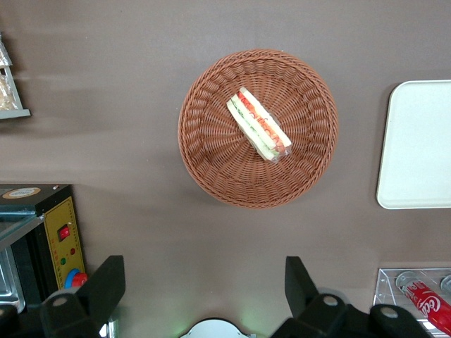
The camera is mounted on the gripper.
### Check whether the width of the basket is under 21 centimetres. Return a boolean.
False

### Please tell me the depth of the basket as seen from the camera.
About 56.0 centimetres

